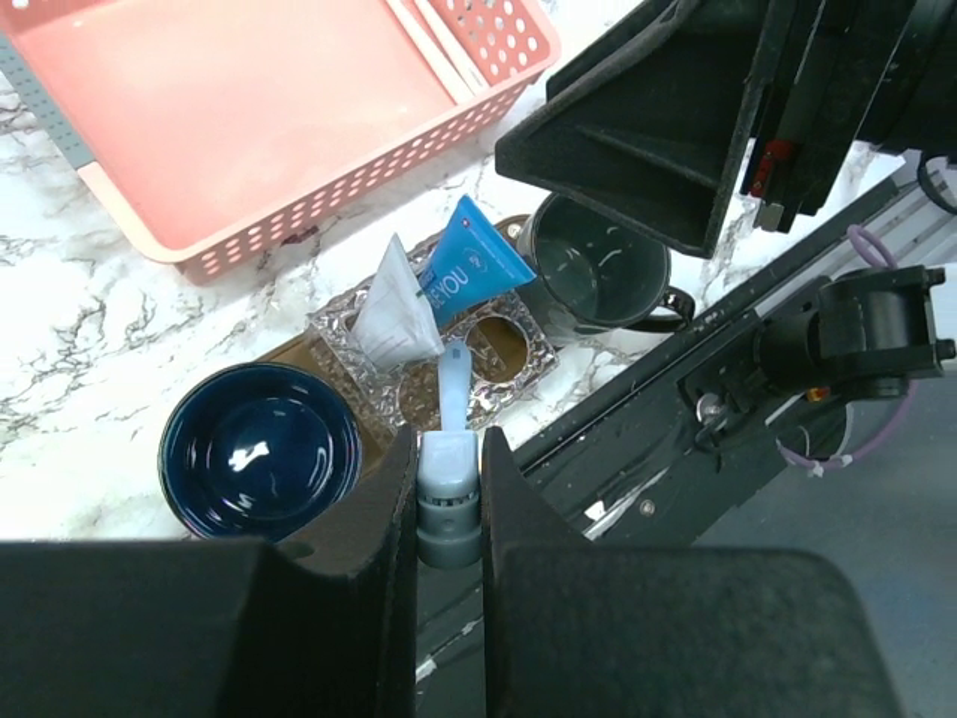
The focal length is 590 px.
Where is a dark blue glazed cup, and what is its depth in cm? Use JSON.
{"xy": [260, 448], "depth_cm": 34.4}
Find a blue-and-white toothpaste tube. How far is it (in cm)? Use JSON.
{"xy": [473, 265], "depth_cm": 26.9}
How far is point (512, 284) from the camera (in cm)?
26.2
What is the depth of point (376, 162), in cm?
35.1
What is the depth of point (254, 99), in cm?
40.2
